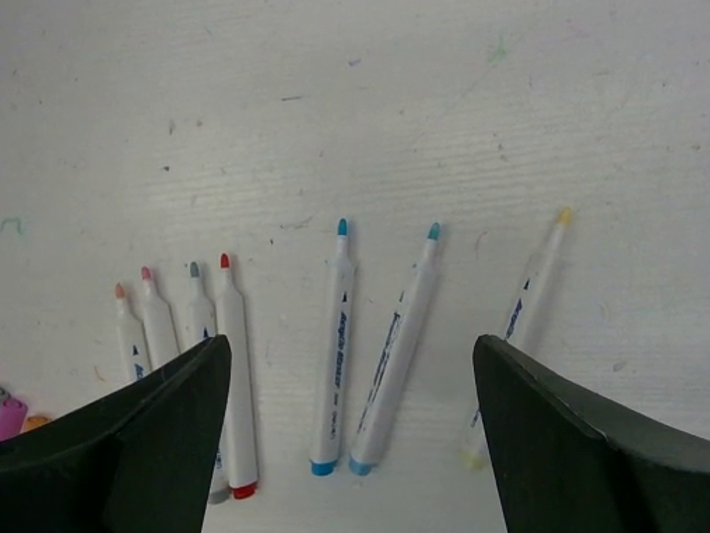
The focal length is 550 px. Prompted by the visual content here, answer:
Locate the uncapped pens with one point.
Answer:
(234,364)

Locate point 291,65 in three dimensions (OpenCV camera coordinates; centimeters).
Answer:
(-2.9, -9.3, 25.2)

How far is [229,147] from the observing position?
260 millimetres

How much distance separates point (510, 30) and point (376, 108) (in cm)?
6.5

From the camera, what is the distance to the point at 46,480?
0.06m

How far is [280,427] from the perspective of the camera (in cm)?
25.5

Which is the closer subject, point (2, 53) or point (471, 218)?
point (471, 218)

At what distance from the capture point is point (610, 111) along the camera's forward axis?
0.718ft

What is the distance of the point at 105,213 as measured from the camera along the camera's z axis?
277mm

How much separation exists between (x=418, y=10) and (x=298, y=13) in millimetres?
56

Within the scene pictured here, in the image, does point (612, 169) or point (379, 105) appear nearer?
point (612, 169)

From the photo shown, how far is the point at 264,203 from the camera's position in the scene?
0.839 feet

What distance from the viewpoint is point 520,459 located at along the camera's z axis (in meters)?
0.11

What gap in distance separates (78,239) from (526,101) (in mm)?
226

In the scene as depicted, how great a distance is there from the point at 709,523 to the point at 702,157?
20.0 cm

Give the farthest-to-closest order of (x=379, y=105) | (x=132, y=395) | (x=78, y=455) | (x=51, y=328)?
(x=51, y=328) → (x=379, y=105) → (x=132, y=395) → (x=78, y=455)

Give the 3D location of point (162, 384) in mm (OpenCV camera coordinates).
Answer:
(-37, 23, 106)

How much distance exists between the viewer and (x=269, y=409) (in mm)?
256
